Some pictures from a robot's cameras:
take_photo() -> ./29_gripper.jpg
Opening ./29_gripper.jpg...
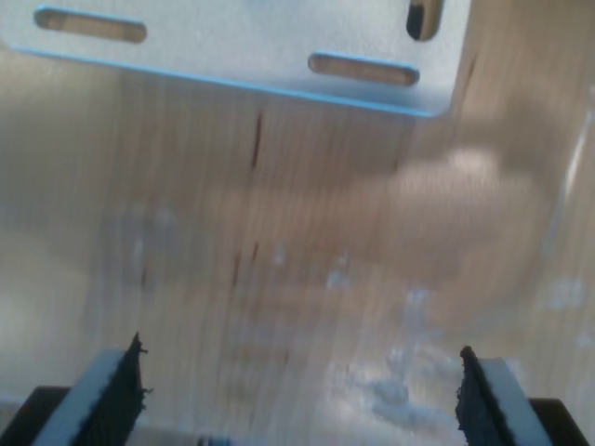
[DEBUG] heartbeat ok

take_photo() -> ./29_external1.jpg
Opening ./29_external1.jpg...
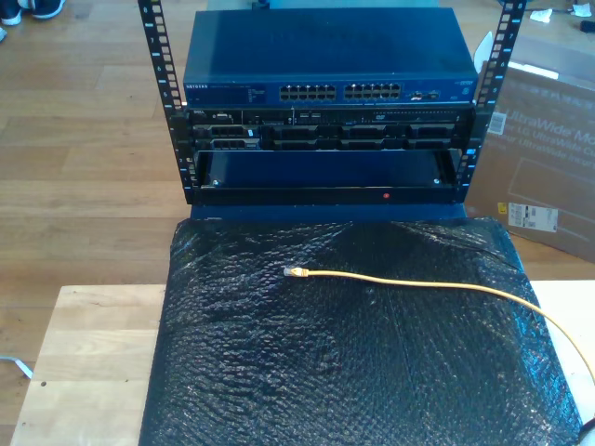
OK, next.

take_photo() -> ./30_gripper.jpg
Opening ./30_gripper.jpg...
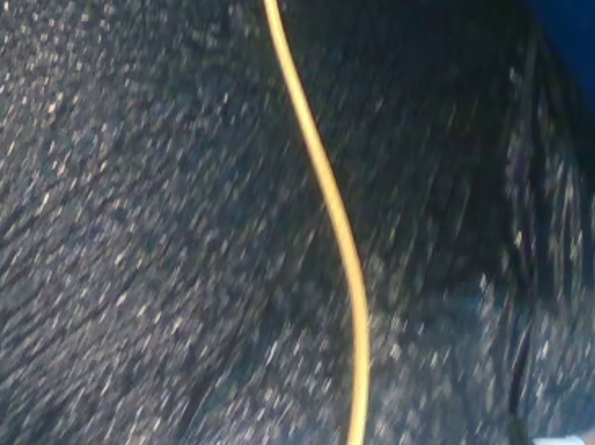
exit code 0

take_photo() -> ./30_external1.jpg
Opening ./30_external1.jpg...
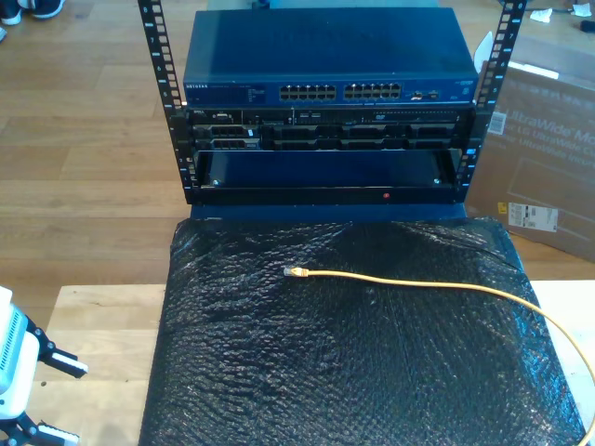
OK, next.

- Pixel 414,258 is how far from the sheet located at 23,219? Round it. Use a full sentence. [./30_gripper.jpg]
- A string stretched from the sheet located at 23,219 to pixel 414,258 would measure 18 cm.
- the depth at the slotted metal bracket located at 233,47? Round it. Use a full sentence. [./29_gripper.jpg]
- From where the picture was taken, the slotted metal bracket located at 233,47 is about 16 cm away.
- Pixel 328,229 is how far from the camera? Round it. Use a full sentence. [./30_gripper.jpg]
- The camera is separated from pixel 328,229 by 46 cm.
